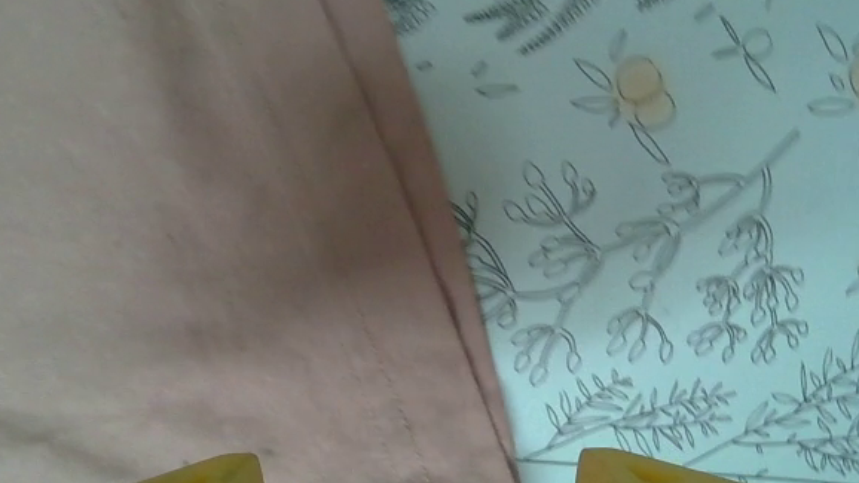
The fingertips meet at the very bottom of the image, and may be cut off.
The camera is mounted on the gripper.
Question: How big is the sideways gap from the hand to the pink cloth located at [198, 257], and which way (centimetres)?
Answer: left: 5.1

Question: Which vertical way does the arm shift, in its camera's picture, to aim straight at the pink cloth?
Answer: up

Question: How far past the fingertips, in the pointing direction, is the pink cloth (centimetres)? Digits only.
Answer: 5.3

